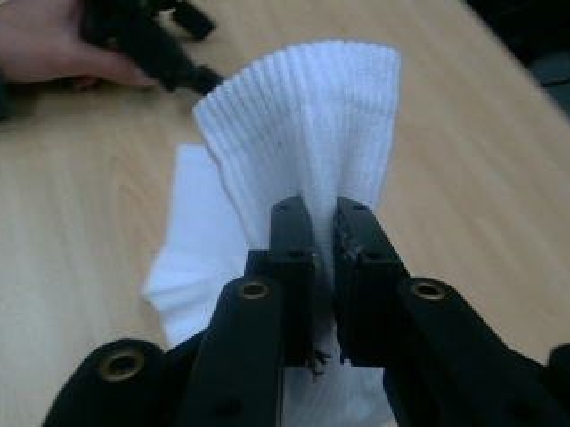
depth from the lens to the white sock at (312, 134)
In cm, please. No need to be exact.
10 cm
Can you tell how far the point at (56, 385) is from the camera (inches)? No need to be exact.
9 in
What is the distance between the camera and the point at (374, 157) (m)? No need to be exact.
0.12 m
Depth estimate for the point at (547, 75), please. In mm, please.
1454 mm
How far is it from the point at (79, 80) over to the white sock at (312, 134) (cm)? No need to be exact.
31 cm
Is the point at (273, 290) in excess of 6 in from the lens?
no
